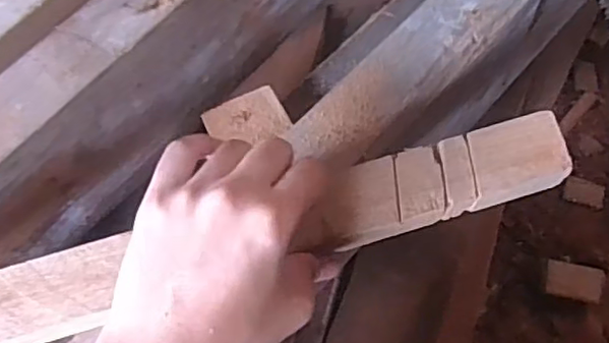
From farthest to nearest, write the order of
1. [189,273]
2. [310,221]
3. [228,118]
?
1. [228,118]
2. [310,221]
3. [189,273]

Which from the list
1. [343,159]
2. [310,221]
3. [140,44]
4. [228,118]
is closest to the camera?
[310,221]

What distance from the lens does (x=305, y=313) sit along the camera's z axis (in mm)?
292

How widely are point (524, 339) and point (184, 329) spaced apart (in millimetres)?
549

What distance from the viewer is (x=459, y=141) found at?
13.76 inches

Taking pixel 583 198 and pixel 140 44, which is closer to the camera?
pixel 140 44

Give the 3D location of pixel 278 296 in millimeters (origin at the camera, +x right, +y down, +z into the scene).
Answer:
(-11, 55, 279)

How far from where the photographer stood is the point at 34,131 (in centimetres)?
40.1

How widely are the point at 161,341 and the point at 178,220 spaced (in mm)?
50

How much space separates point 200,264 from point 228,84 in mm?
313

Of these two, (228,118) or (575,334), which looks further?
(575,334)

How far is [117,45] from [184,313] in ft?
0.76

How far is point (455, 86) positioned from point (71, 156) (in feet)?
0.88

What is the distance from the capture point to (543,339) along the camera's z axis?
70.4cm

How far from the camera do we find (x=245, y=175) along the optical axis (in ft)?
0.92

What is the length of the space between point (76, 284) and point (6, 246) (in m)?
0.14

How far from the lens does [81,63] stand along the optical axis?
42.2 centimetres

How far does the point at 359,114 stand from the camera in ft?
1.27

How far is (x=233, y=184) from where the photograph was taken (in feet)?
0.90

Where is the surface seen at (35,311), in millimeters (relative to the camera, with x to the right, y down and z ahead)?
(-135, 70, 325)

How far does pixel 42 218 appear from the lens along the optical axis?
1.509 feet

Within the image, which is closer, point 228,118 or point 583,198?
point 228,118

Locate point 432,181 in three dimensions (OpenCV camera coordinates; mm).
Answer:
(70, 6, 340)
